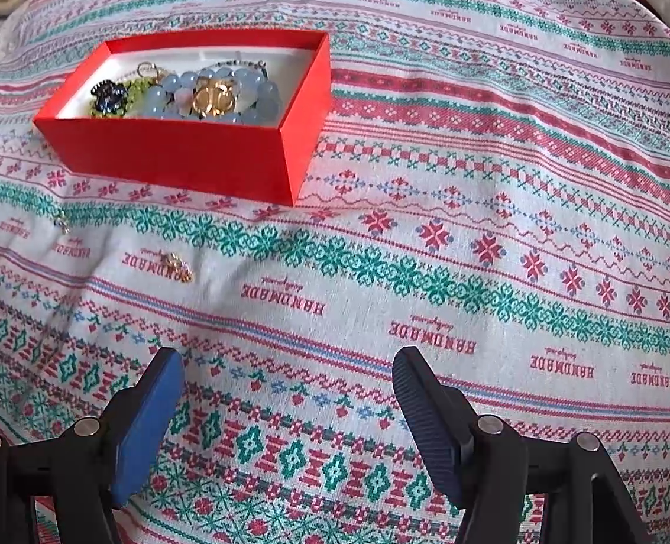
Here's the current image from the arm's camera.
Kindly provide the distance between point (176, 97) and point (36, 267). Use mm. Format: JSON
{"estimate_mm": 142}
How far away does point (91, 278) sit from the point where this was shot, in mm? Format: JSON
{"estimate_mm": 170}
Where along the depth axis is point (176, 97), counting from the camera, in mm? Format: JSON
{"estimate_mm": 182}
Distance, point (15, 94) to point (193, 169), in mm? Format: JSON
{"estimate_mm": 334}
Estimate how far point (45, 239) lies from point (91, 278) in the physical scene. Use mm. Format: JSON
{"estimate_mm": 63}
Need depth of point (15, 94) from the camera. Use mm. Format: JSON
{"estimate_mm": 260}
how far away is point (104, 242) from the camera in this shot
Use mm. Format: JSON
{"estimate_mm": 179}
